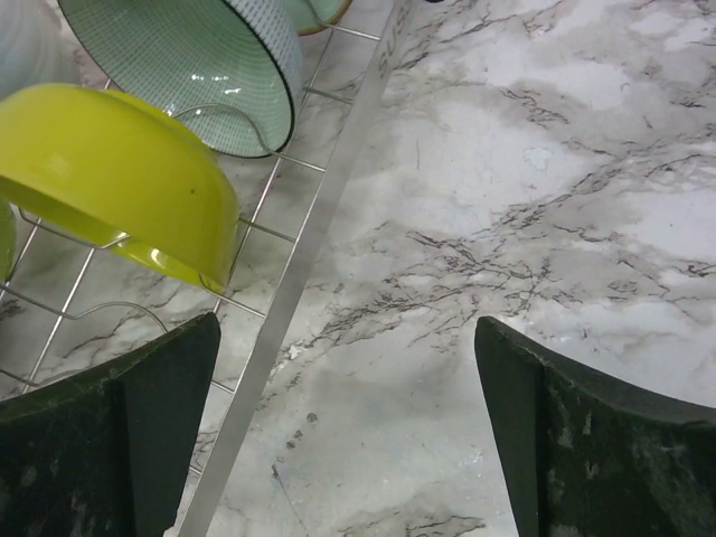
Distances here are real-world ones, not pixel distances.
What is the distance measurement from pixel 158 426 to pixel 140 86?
192 millimetres

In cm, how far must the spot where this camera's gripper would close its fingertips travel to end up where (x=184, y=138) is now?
9.5

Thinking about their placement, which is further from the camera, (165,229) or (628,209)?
(628,209)

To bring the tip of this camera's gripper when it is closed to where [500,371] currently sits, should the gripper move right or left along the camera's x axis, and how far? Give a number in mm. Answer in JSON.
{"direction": "right", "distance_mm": 45}

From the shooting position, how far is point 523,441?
0.106 m

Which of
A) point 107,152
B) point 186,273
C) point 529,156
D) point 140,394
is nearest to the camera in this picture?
point 140,394

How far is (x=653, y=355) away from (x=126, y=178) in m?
0.248

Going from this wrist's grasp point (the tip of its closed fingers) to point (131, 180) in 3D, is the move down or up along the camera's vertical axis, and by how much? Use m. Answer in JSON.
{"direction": "up", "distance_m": 0.050}

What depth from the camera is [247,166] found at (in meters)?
0.279

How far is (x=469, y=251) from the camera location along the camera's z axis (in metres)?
0.245

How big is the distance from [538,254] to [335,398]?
136mm

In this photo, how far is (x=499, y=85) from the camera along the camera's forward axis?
26.2 centimetres

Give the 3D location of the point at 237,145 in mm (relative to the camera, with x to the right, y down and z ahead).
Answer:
(-68, -69, 239)

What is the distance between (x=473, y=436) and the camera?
225 millimetres

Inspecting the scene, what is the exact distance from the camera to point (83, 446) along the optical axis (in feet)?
0.260

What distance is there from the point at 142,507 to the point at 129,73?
0.690 feet

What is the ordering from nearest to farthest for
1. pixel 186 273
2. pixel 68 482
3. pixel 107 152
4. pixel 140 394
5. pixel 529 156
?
pixel 68 482, pixel 140 394, pixel 107 152, pixel 186 273, pixel 529 156

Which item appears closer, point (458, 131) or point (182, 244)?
point (182, 244)

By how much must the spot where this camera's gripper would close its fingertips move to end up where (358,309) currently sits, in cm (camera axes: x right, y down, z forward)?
(0.4, 0.2, 10.0)

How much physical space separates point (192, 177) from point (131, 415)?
3.73 inches

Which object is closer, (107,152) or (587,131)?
(107,152)

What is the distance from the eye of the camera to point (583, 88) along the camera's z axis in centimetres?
25.3

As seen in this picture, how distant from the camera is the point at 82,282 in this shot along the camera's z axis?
283 mm

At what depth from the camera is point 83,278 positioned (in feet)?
0.930

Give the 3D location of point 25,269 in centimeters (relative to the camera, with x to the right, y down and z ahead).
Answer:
(-22.7, -0.2, 29.2)

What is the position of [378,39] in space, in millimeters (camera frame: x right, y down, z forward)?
(11, -147, 277)

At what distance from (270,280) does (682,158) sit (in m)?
0.240
